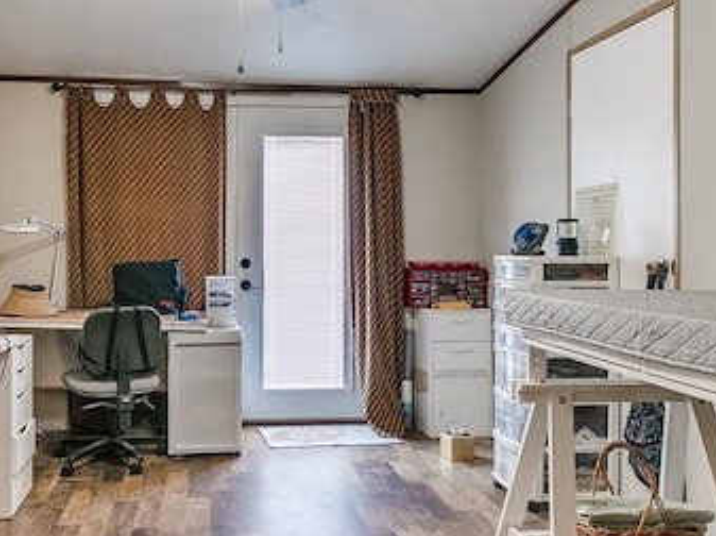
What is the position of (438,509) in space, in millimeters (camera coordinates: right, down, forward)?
(337, 1041, 3402)

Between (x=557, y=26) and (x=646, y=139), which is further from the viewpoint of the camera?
(x=557, y=26)

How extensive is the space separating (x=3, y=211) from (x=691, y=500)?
12.9 ft

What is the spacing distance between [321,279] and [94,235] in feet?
4.83

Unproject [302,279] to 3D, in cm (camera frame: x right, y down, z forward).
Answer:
(-37, 7, 490)

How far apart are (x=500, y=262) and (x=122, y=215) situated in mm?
2320

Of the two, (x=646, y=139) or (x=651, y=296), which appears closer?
(x=651, y=296)

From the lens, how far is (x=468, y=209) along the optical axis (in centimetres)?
519

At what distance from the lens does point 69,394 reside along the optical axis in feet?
14.9

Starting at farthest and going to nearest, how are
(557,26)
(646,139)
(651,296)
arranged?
1. (557,26)
2. (646,139)
3. (651,296)

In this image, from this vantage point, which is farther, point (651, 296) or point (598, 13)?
point (598, 13)

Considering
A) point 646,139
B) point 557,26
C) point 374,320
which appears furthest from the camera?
point 374,320

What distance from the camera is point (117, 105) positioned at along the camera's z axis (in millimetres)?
4614

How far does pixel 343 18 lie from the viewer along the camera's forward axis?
396 cm

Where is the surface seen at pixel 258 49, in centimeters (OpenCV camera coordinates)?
(-58, -126, 429)

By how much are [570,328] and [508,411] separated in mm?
1523

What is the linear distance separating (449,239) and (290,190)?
1.13 meters

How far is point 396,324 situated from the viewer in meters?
4.85

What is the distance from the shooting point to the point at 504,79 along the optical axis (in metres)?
4.78

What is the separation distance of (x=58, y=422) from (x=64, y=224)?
4.02 ft

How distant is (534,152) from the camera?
173 inches

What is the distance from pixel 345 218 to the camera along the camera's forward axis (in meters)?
4.90

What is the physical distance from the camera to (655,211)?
330cm
